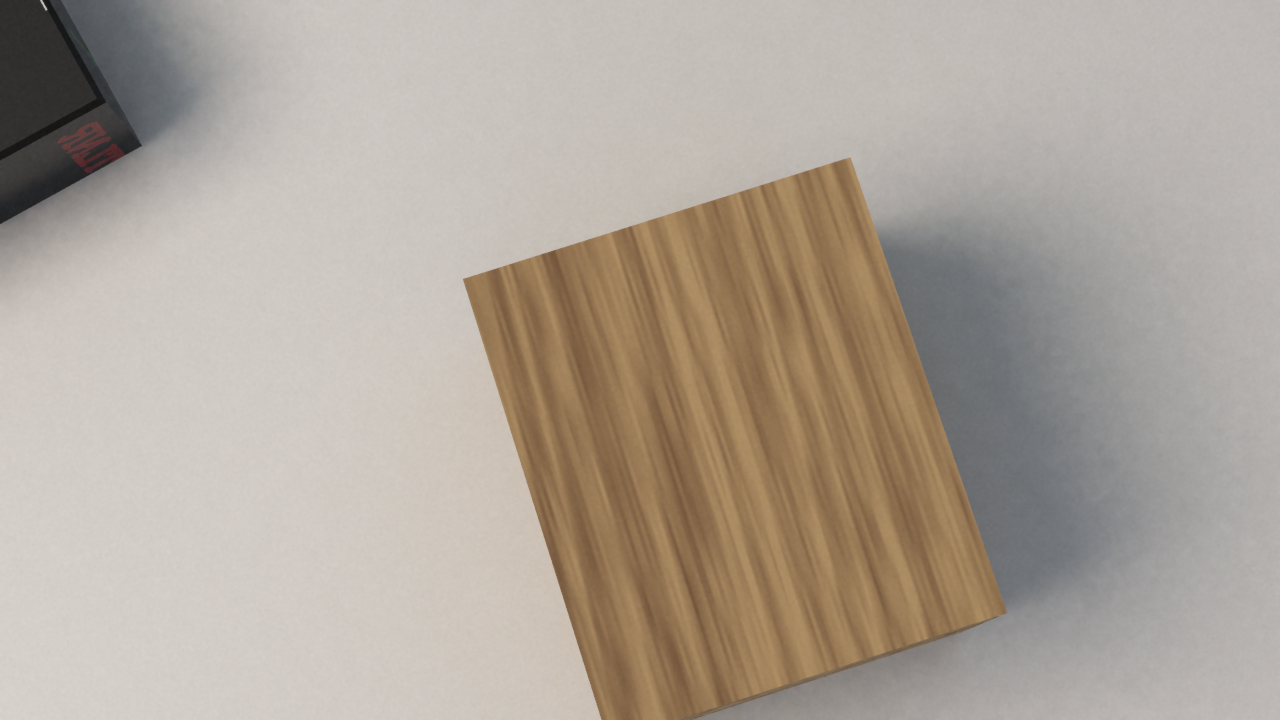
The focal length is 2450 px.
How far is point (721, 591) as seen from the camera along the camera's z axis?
0.979 feet

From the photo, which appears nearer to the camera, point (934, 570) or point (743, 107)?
point (934, 570)

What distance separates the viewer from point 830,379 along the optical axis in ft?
0.993

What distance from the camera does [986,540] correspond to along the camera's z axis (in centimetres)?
34.4

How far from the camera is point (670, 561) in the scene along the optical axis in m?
0.299

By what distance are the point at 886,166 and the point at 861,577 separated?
0.254 ft

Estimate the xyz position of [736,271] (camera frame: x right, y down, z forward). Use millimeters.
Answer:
(12, -11, 305)

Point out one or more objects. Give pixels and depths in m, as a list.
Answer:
- block [733, 449]: 0.301 m

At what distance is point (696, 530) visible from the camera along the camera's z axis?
0.300m

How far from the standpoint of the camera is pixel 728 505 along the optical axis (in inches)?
11.82

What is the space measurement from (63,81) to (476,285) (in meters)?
0.069

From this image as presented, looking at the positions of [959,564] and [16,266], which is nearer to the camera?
[959,564]

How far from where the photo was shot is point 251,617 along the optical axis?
0.343 metres

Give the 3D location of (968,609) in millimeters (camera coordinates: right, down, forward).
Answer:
(40, 30, 298)

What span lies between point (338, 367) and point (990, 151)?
0.099 meters

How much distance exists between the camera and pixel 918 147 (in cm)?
35.4

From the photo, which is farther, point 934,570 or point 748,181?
point 748,181

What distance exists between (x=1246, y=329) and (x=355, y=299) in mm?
127
